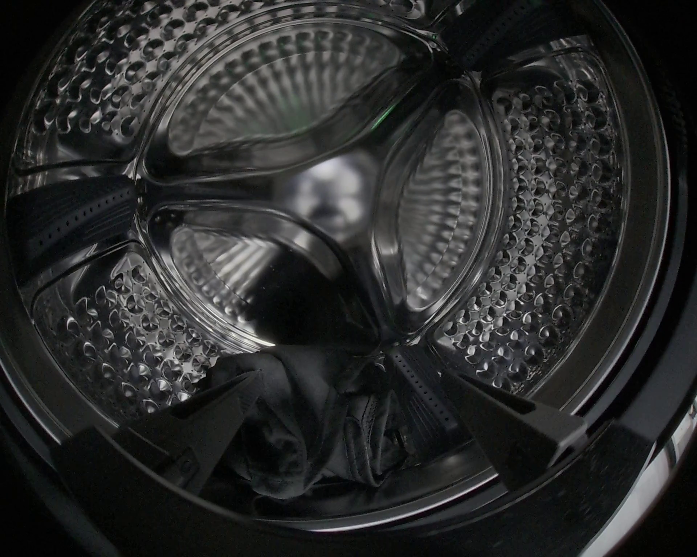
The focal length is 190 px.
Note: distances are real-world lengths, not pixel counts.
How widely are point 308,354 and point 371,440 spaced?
0.093 metres

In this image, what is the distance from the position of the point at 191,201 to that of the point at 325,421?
10.50 inches

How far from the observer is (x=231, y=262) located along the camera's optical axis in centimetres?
21.4

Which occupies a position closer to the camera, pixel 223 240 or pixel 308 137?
pixel 308 137

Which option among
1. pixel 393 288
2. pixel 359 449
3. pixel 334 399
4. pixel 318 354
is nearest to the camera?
pixel 359 449

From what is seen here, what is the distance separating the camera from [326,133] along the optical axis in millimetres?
159

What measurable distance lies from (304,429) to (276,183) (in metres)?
0.220

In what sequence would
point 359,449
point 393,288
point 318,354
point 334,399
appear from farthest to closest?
1. point 393,288
2. point 318,354
3. point 334,399
4. point 359,449

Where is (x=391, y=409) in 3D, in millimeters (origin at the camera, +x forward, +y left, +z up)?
(144, -38, -118)

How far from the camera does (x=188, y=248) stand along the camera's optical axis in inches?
7.68

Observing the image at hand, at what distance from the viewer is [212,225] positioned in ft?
0.630

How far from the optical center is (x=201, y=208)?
0.181 meters

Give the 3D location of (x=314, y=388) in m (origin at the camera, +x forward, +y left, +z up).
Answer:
(0.140, 0.028, -0.090)

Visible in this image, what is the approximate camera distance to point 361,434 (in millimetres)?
118

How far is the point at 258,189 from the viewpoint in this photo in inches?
6.95

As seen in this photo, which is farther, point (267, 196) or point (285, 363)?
point (267, 196)

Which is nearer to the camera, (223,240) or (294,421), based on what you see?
(294,421)

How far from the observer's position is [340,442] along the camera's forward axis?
0.362ft

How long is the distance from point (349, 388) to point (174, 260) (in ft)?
0.855

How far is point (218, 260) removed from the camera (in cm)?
21.0

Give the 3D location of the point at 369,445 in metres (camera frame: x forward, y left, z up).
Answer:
(0.113, -0.016, -0.127)

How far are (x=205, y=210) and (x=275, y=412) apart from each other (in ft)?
0.729

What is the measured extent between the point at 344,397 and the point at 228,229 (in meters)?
0.217
